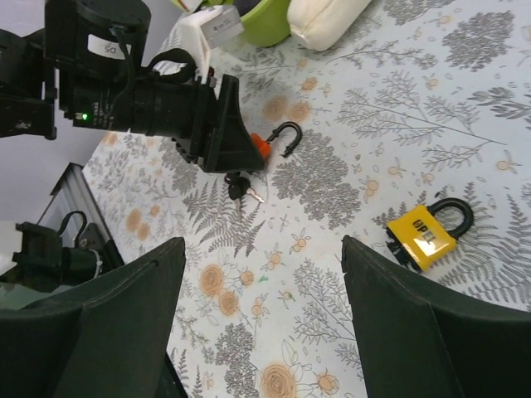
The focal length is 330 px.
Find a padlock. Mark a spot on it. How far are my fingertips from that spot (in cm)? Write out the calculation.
Where the fingertips would meet: pixel (262, 244), depth ≈ 14.9 cm
Padlock: pixel (421, 240), depth ≈ 26.2 cm
Ahead = object depth − fingertip depth = 26.2 − 14.9 = 11.3 cm
Right of the fingertips ≈ 12.7 cm
Down from the fingertips ≈ 1.2 cm
Distance = √(ahead² + right² + down²) = √(11.3² + 12.7² + 1.2²) = 17.0 cm
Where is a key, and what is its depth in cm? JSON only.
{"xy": [244, 184], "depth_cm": 41.6}
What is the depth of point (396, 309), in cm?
8.7
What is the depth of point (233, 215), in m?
0.422
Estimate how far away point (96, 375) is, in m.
0.073
